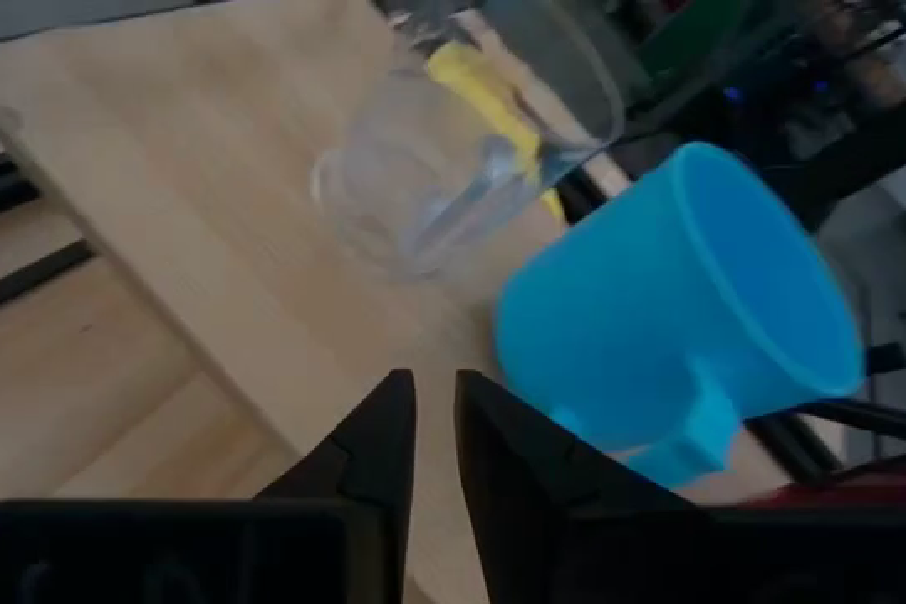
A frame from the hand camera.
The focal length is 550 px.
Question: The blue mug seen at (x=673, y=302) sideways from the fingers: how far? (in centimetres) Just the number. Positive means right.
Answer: 6.7

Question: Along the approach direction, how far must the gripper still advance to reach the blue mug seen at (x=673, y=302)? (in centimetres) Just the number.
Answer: 4.3

